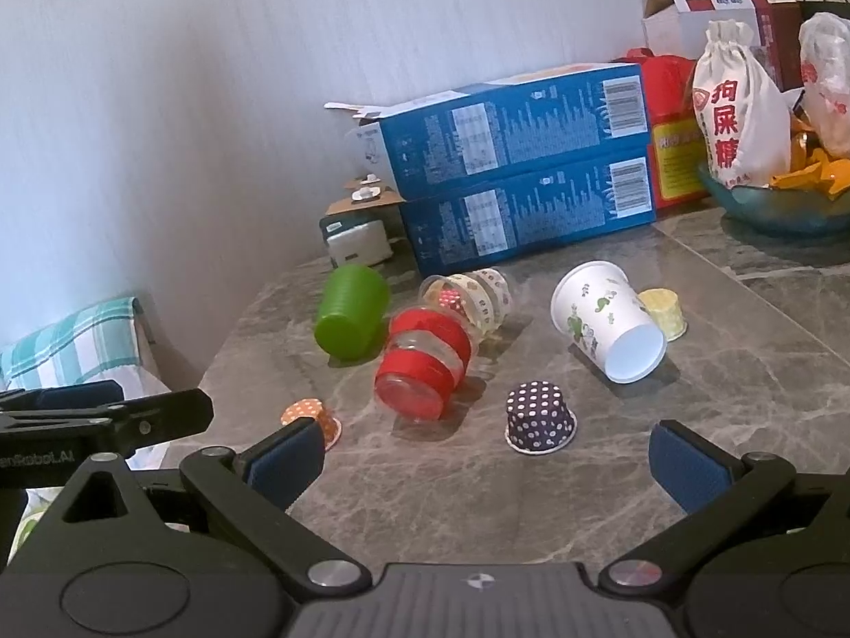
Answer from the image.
<question>The green plastic cup at column 354, row 293 stays where it is. Does the dark dotted cup at column 541, row 424 need to be moved left or right to reach it?
[a] right
[b] left</question>
<answer>[b]</answer>
<question>Someone wants to drag the white paper cup at column 598, row 309 to the green plastic cup at column 354, row 293. Do they drag it right or left in the picture?
[a] left
[b] right</question>
<answer>[a]</answer>
<question>Is the white paper cup at column 598, row 309 wider than 4 inches across?
[a] Yes
[b] No</question>
<answer>[b]</answer>
<question>In this wrist-camera image, is the dark dotted cup at column 541, row 424 closer to the camera than the green plastic cup at column 354, row 293 or farther from it?
[a] closer
[b] farther</question>
<answer>[a]</answer>
<question>As seen in the frame, should the dark dotted cup at column 541, row 424 be carried up or down to reach the white paper cup at column 598, row 309?
[a] down
[b] up</question>
<answer>[b]</answer>
<question>Choose up or down. In the frame, which way is the dark dotted cup at column 541, row 424 from the green plastic cup at column 354, row 293?
[a] down
[b] up</question>
<answer>[a]</answer>
